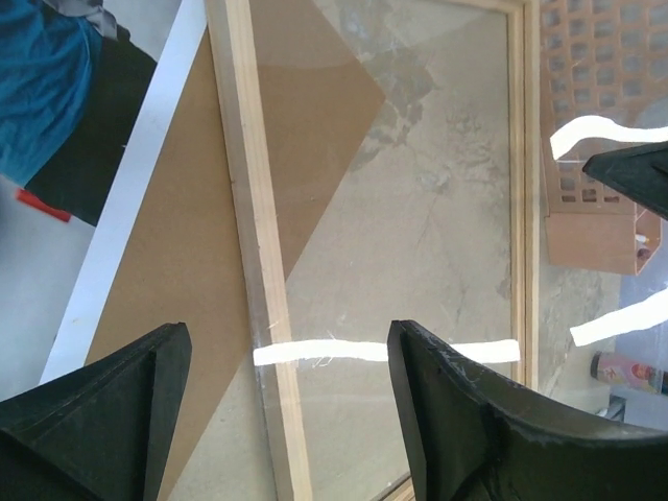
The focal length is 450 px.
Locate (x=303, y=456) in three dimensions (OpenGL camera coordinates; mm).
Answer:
(-20, -135, -291)

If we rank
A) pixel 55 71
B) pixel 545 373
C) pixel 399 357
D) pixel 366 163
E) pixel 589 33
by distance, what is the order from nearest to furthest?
pixel 399 357 → pixel 55 71 → pixel 366 163 → pixel 589 33 → pixel 545 373

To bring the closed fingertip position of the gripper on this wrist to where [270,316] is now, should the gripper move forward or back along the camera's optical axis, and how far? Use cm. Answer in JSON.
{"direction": "forward", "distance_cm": 11.5}

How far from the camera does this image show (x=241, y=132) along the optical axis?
0.242 m

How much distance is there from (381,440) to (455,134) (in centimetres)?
26.9

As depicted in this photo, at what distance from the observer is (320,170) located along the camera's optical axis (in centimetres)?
29.8

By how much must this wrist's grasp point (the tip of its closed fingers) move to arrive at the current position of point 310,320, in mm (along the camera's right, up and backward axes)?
(-2, -22, -161)

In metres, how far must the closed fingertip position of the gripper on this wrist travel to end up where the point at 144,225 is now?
0.121

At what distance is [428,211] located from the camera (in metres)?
0.381

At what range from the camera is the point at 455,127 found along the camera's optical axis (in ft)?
1.294

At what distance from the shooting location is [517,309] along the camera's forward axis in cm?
50.0

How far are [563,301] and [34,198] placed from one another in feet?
1.918

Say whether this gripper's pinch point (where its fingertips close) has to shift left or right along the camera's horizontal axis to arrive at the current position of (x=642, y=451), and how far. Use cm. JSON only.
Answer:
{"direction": "right", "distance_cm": 4.3}

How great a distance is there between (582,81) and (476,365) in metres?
0.436

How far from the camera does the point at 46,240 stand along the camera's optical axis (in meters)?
0.197

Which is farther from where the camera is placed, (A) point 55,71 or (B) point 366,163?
(B) point 366,163

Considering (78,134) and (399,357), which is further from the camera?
(78,134)

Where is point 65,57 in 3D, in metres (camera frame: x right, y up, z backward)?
(-0.121, 0.087, -0.195)

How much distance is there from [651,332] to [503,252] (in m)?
0.441

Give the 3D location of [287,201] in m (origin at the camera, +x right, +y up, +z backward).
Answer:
(-0.030, 0.031, -0.282)

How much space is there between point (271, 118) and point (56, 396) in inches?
8.57

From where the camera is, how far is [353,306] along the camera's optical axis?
0.335m

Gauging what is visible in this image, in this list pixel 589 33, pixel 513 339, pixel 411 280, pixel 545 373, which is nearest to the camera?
pixel 411 280

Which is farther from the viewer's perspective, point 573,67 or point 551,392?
point 551,392

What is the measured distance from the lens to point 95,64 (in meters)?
0.204

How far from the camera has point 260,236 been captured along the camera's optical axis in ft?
0.825

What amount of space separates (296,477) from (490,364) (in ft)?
0.875
